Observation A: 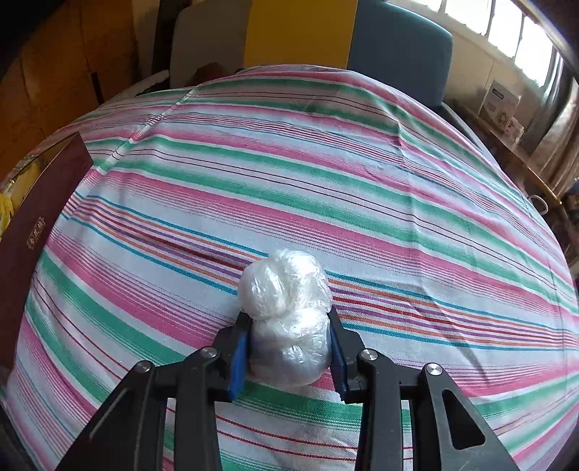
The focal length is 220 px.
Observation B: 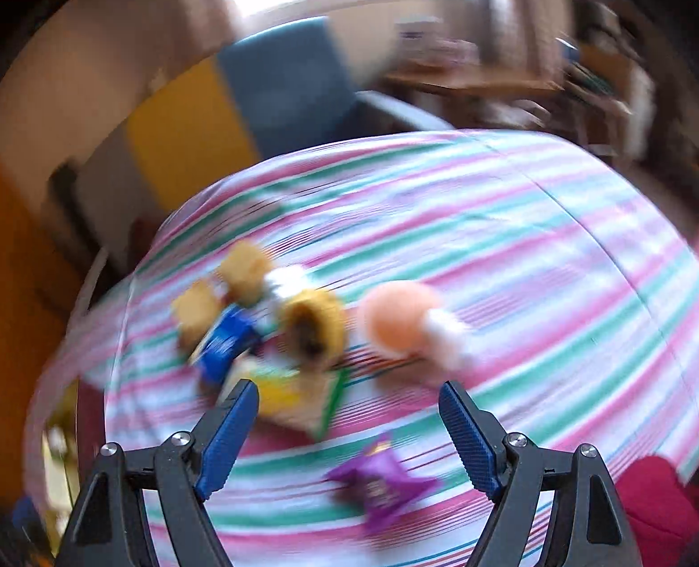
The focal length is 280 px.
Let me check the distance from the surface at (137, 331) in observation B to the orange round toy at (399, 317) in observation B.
approx 39.1 cm

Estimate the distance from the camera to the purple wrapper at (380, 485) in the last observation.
Approximately 12.5 cm.

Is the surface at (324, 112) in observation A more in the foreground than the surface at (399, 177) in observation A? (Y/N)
N

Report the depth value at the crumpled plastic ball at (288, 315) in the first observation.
Estimated at 9.5 cm.

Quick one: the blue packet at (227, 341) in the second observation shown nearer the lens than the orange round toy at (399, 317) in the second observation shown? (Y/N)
N

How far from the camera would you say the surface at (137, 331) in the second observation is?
Somewhere near 32.8 cm.

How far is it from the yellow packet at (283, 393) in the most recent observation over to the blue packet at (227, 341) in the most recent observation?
~8.5 cm

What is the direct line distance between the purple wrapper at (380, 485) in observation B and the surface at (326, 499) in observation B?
Around 5.7 cm.

